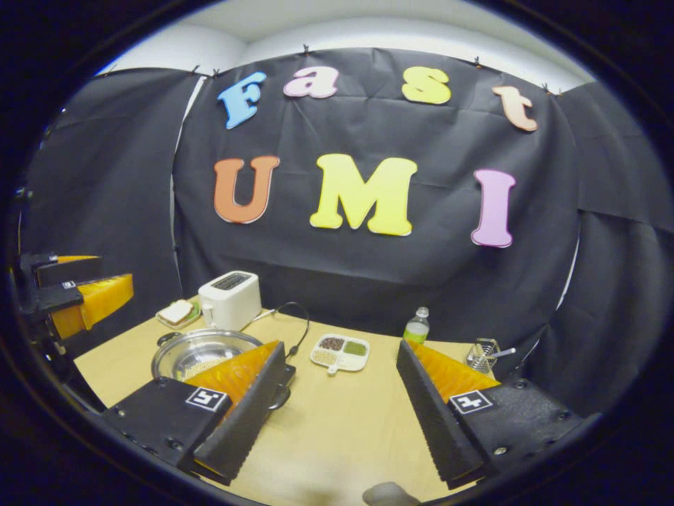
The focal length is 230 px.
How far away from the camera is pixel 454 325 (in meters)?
0.740

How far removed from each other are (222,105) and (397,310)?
126.2cm

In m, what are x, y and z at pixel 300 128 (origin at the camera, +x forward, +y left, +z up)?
(0.715, 0.141, 0.532)

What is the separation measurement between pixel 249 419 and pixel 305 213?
752mm

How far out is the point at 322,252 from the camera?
78.7 centimetres

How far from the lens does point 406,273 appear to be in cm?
73.6

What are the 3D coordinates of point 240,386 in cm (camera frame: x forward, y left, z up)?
(8.0, 4.6, -7.1)

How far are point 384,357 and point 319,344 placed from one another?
19.3 centimetres

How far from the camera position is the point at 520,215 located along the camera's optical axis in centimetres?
60.2

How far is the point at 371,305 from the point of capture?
785 mm

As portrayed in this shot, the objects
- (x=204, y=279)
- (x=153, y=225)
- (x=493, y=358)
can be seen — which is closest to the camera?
(x=493, y=358)

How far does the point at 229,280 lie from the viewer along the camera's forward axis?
2.136 feet

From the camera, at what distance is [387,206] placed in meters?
0.729

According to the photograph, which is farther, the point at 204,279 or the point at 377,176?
the point at 204,279

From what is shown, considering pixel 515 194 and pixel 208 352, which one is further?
pixel 515 194

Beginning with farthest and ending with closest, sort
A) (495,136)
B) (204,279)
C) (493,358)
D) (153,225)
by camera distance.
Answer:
(204,279) > (153,225) > (495,136) > (493,358)

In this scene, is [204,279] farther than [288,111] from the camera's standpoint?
Yes

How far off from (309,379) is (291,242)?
20.59 inches

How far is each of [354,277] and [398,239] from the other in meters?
0.213

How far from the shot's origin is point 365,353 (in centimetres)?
57.1

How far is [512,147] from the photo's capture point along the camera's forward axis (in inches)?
21.97

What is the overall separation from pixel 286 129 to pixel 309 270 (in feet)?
2.007

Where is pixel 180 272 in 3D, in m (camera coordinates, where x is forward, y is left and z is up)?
(0.905, 0.774, -0.102)
